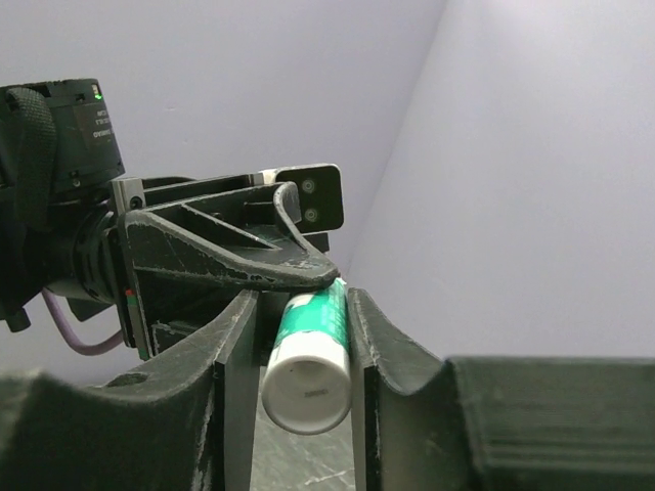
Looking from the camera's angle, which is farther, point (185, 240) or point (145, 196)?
point (145, 196)

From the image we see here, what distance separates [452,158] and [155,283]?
723 mm

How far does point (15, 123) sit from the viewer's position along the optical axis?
20.7 centimetres

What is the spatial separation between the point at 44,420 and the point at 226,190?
0.195m

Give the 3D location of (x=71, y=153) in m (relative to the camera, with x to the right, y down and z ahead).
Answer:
(-0.126, -0.045, 0.217)

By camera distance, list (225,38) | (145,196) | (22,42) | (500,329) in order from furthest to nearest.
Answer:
(500,329) → (225,38) → (22,42) → (145,196)

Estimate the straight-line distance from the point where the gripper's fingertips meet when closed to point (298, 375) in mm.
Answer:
54

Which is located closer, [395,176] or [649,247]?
[649,247]

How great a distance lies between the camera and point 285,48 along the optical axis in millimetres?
683

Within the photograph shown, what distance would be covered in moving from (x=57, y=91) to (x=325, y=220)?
158mm

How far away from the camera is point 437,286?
80.8 cm

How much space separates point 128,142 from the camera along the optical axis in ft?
2.011

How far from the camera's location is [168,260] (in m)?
0.154

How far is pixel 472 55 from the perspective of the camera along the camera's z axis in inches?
30.95

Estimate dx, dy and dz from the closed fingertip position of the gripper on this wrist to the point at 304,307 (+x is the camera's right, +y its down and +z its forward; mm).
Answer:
(0, -1, -28)

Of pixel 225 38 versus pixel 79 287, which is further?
pixel 225 38

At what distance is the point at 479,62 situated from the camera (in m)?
0.775

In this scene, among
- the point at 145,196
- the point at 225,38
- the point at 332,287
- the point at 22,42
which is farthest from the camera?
the point at 225,38

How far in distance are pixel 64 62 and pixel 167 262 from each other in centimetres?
51.9

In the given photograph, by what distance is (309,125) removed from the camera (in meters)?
0.769

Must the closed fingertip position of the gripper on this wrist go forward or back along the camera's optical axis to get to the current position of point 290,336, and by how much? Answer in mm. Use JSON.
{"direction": "back", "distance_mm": 43}

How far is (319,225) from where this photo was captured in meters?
0.282

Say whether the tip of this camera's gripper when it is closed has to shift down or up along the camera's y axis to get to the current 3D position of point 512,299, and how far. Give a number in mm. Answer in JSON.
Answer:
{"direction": "down", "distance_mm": 67}

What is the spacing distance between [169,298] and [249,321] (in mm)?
57

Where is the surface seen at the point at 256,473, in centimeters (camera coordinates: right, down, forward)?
(-10.7, 34.3, 66.7)

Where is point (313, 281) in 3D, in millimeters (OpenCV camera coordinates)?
(-4, 11, 131)
